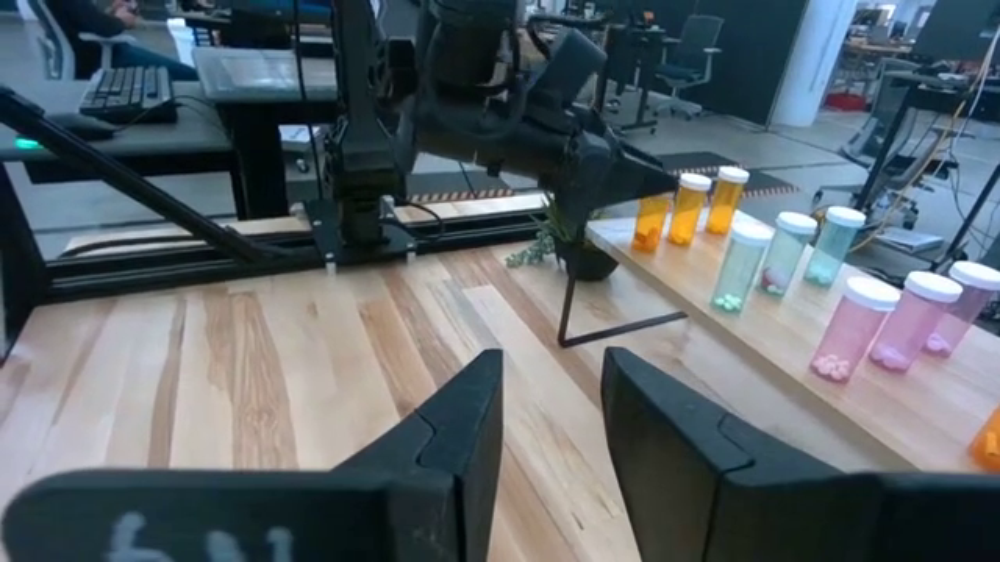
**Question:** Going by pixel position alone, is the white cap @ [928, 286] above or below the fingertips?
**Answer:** above

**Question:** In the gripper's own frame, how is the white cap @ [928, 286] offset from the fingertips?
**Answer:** right by 23.7 centimetres, down by 4.9 centimetres and forward by 17.8 centimetres

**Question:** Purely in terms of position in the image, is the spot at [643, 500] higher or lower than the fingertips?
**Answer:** lower

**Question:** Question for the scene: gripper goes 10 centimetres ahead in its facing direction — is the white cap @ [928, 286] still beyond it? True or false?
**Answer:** true

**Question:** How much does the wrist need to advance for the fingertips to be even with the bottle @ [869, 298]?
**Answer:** 16.5 centimetres

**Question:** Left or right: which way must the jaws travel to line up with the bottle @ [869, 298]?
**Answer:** right

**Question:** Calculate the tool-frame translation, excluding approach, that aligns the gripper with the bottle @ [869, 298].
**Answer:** right by 19.3 centimetres and down by 5.1 centimetres

